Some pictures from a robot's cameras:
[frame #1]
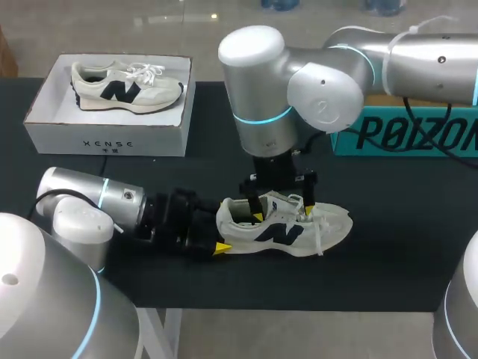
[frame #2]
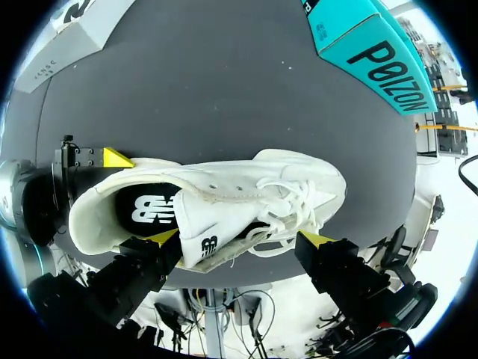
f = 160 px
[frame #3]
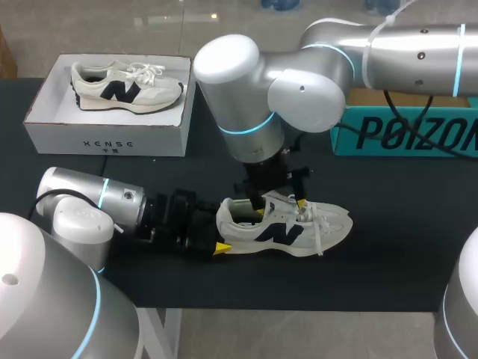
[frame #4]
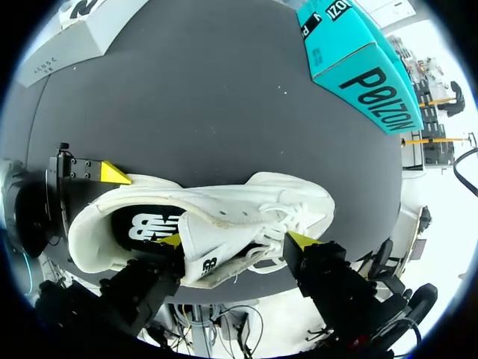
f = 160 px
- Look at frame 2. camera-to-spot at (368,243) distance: 286 mm.
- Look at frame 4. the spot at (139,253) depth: 62 mm.
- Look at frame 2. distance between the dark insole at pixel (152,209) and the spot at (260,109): 171 mm.
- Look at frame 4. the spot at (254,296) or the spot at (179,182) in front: The spot at (179,182).
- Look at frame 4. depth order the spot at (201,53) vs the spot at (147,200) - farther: The spot at (201,53).
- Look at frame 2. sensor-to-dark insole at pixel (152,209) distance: 141 mm.
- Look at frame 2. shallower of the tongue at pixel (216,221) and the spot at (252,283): The tongue at pixel (216,221).
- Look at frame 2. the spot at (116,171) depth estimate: 161 mm.
